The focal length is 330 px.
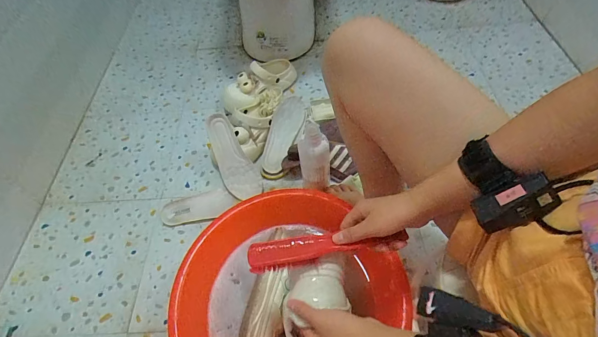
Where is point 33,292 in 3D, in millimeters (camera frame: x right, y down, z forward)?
(-557, 259, 690)

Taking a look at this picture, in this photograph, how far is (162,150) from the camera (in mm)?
887

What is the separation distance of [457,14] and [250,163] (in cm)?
88.5

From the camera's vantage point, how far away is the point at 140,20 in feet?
3.789

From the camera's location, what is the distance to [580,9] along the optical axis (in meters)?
1.035

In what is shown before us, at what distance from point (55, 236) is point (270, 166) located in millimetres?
518

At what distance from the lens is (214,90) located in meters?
1.007

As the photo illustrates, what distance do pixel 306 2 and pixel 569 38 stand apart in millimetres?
847

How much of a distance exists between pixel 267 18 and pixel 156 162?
0.662 meters

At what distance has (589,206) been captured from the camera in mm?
228

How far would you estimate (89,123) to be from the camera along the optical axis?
97.1cm

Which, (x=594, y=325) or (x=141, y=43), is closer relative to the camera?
(x=594, y=325)

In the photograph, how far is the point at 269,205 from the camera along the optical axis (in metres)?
0.638

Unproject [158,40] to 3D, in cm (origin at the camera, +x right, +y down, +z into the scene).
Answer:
(-49.2, -44.9, 115.2)

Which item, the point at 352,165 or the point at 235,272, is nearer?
the point at 235,272

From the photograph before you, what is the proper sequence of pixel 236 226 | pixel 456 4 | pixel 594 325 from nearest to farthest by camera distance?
pixel 594 325, pixel 236 226, pixel 456 4

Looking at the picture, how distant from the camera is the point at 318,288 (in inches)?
16.79

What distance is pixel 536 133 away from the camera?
31.6 centimetres

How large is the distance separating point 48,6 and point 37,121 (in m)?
0.459

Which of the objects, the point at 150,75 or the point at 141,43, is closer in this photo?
the point at 150,75

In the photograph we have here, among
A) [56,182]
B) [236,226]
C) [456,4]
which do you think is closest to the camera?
[236,226]

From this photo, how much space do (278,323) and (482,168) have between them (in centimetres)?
41.3

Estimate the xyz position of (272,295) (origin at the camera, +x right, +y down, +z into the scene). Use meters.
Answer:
(-0.046, 0.218, 0.565)
